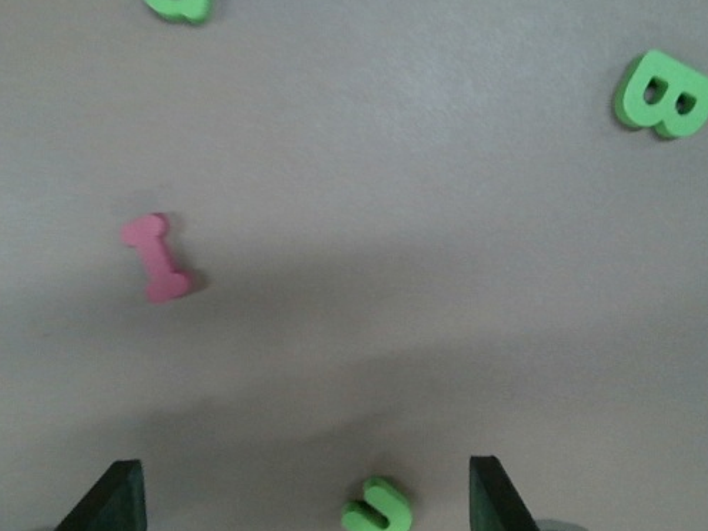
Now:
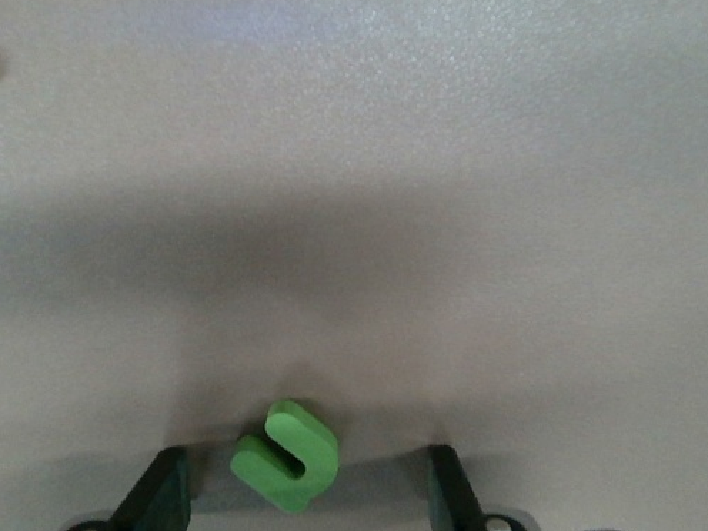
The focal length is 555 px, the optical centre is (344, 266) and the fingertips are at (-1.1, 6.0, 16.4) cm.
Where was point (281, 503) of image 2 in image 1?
out of view
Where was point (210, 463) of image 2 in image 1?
[325, 520]
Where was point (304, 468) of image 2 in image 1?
[388, 521]
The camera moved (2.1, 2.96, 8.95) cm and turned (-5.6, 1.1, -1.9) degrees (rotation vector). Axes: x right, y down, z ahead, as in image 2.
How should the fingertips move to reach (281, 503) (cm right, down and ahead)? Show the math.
Match in image 1: out of view, so can't triangulate
Depth ~ 14.4 cm
Right of the camera = (x - centre x) * depth / focal length = (281 - 344) * 14.4 / 555 = -1.6 cm
Down from the camera = (y - centre y) * depth / focal length = (503 - 266) * 14.4 / 555 = 6.1 cm
Offset = (right, down, depth) - fingertips = (-1.6, 6.1, 14.4) - (-1.1, 6.0, 16.4) = (-0.5, 0.1, -2.0) cm
Is that point where the fingertips would close? yes
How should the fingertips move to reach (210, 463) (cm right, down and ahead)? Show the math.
Match in image 1: (325, 520)
Lens distortion: small
With the camera's turn undone = (325, 520) rotated by (5.6, -1.1, 1.9) degrees = (308, 456)
Shift in x = 308 - 210 = 98 px
Pixels from centre = 308 - 344 = -36 px
Depth = (focal length * move right - pixels from centre * move ahead) / shift = (555 * 2.1 - (-36) * 8.95) / 98 = (1165.5 - (-322.2)) / 98 = 1487.7 / 98 = 15.2 cm
Right of the camera = (x - centre x) * depth / focal length = (210 - 344) * 15.2 / 555 = -3.7 cm
Down from the camera = (y - centre y) * depth / focal length = (463 - 266) * 15.2 / 555 = 5.4 cm
Offset = (right, down, depth) - fingertips = (-3.7, 5.4, 15.2) - (-1.1, 6.0, 16.4) = (-2.6, -0.6, -1.2) cm
Is that point where the fingertips would close? maybe
